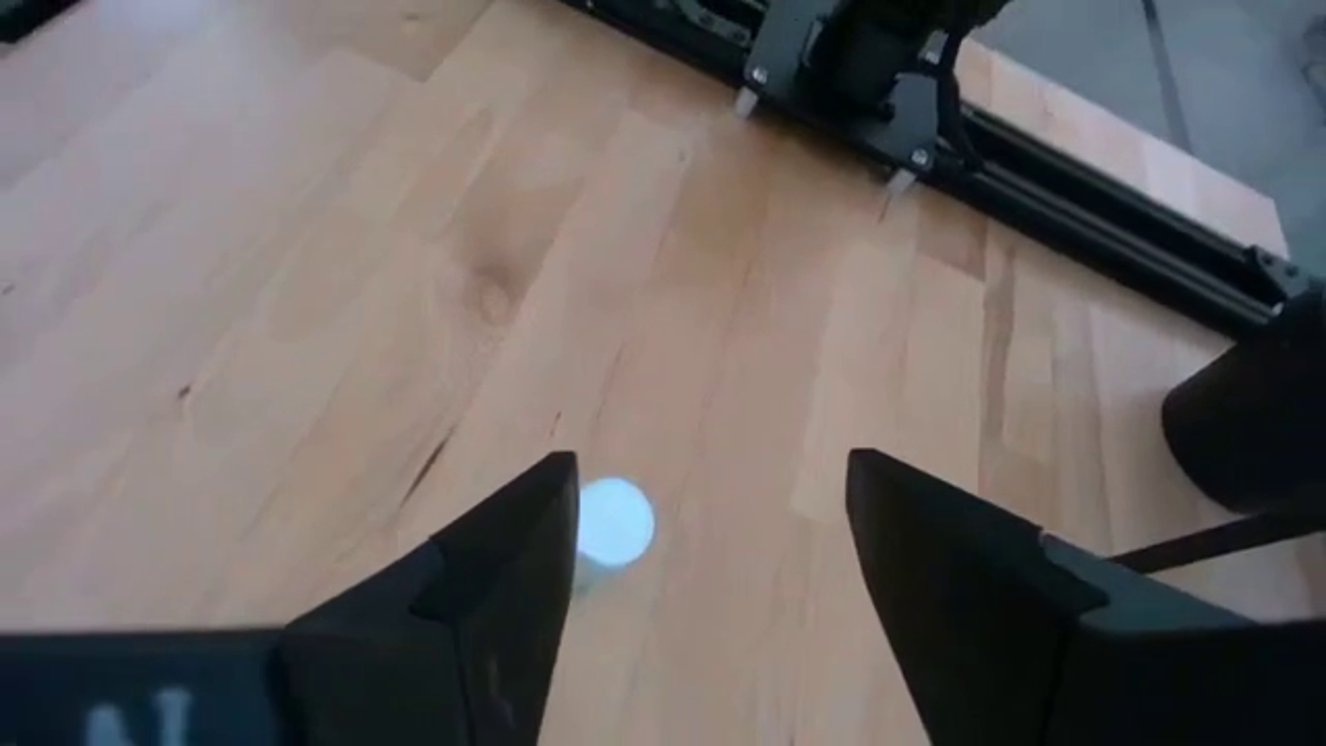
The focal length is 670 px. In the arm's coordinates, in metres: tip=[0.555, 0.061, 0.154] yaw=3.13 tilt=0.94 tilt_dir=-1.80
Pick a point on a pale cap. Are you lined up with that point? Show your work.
Pale cap: pixel (614, 525)
Where the gripper would land if lowered straight down: (562, 640)
Offset right in the picture ≈ 0.004 m
Offset up in the picture ≈ 0.024 m
Picture right, in the arm's axes = (cos(yaw), sin(yaw)) = (cos(3.13), sin(3.13)) = (-1.000, 0.012)
Picture up, in the arm's axes = (-sin(yaw), cos(yaw)) = (-0.012, -1.000)
Move = offset right × picture right + offset up × picture up = 0.004 × (-1.000, 0.012) + 0.024 × (-0.012, -1.000) = (-0.004, -0.024) m
Target = tip + move = (0.555, 0.061) + (-0.004, -0.024) = (0.551, 0.037) m
Length of the move = √((-0.004)² + (-0.024)²) = 0.024 m
Lined up (within 0.02 m)? 0.024 ≥ 0.02, so no
